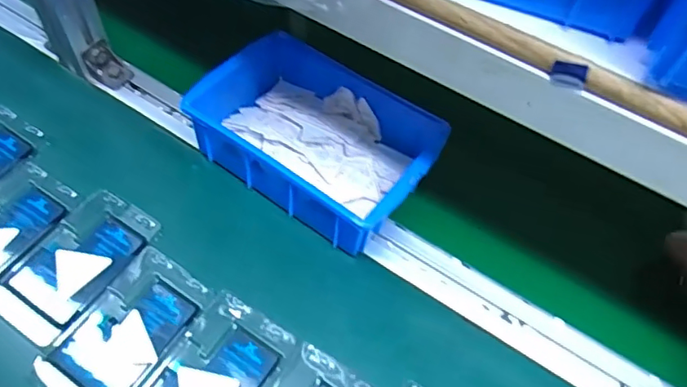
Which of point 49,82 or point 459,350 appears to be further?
point 49,82

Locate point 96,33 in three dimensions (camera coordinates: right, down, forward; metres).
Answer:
(-0.235, -0.153, 0.515)

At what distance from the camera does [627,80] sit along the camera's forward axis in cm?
27.5

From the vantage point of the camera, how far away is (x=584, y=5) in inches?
10.88

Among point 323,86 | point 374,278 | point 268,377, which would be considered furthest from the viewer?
point 323,86

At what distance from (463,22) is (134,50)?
0.490 meters

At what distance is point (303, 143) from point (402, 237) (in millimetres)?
120

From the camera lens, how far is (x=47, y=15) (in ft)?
1.584

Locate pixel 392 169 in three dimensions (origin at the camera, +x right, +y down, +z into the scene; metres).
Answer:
(0.043, -0.021, 0.485)

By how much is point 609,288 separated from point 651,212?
0.077 meters

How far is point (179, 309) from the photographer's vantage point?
0.420 metres

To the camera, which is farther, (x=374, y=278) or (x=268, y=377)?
(x=374, y=278)

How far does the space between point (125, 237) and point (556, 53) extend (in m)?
0.349

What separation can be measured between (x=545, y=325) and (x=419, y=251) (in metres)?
0.116

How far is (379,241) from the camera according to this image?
0.473 m

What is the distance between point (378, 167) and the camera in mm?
482

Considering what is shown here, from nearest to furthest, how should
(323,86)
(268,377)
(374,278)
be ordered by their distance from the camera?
(268,377) < (374,278) < (323,86)

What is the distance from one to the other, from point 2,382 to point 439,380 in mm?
317

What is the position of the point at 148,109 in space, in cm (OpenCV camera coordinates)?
(-19.2, -8.2, 53.4)

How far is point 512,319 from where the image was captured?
0.450 metres

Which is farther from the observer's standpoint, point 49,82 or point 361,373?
point 49,82

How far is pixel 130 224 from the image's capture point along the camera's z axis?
0.454 metres

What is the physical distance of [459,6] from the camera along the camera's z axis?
30.2 centimetres
